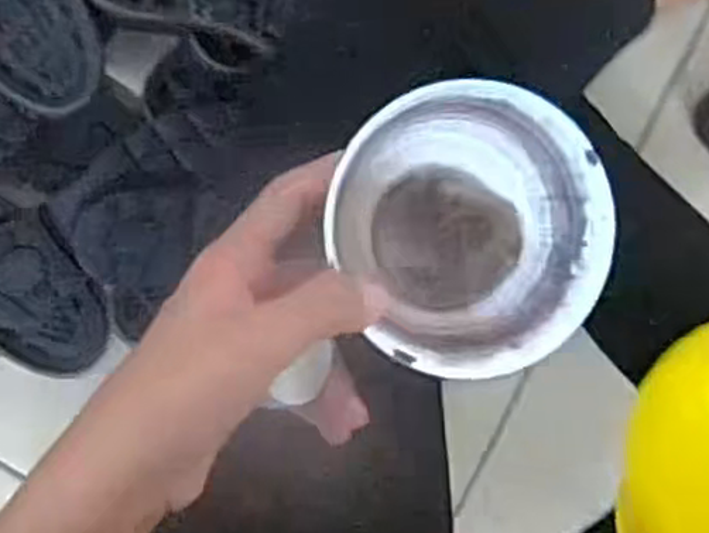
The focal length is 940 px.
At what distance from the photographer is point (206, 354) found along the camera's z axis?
1.096 feet

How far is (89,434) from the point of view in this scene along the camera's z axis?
0.334 meters

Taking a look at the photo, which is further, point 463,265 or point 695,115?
point 695,115

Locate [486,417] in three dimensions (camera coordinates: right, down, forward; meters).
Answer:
(0.114, 0.129, 0.860)

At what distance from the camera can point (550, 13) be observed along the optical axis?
2.466ft

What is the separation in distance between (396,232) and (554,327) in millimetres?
76

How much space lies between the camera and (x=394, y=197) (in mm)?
411

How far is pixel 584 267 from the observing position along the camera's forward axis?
1.283ft

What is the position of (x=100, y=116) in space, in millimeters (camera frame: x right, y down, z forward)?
(-209, -123, 758)

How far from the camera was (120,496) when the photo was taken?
0.332 meters

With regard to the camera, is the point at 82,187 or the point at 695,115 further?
the point at 695,115

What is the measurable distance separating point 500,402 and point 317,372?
0.509 meters

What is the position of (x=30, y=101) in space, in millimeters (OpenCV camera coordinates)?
(-243, -123, 684)

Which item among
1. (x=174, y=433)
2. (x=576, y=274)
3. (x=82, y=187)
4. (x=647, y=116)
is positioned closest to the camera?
(x=174, y=433)

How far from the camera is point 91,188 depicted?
72.8 centimetres

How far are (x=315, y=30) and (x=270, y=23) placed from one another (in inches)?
1.42

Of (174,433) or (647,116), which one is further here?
(647,116)

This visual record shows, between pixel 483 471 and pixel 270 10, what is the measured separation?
434 mm

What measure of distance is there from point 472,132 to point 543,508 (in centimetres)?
50.1

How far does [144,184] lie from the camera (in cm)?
72.3

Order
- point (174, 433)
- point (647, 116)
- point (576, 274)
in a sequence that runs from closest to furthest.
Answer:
point (174, 433) → point (576, 274) → point (647, 116)

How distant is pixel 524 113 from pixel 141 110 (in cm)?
46.1

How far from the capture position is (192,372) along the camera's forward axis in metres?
0.334
